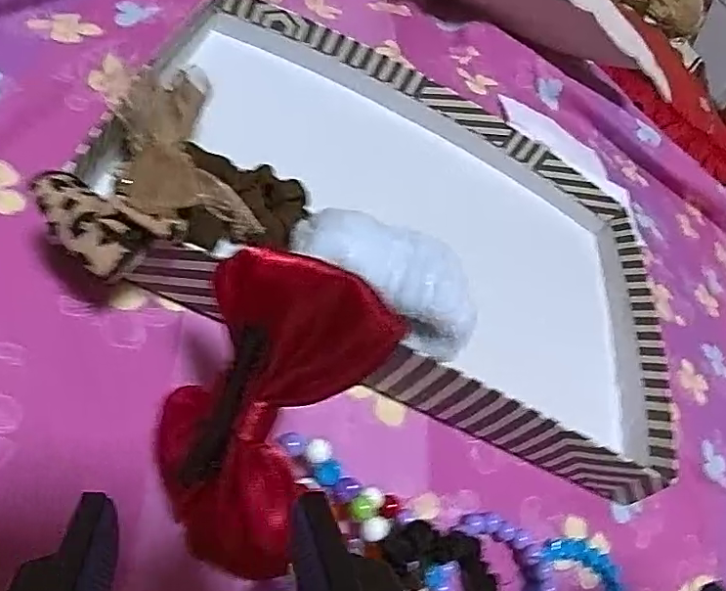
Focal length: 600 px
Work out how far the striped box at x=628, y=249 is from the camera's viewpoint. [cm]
The camera is 40.8 centimetres from the striped box at x=628, y=249.
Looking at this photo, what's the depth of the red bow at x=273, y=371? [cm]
16.5 centimetres from the camera.
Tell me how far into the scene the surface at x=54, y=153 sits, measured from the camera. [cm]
Somewhere near 25.5 centimetres.
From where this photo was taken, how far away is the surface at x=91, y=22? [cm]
The depth is 32.8 centimetres.
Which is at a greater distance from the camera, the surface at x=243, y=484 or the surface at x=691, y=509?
Farther: the surface at x=691, y=509
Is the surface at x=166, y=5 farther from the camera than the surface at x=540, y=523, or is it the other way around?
The surface at x=166, y=5, I'd say.
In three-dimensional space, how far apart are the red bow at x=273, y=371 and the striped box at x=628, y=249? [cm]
Straight line: 33.3 centimetres.
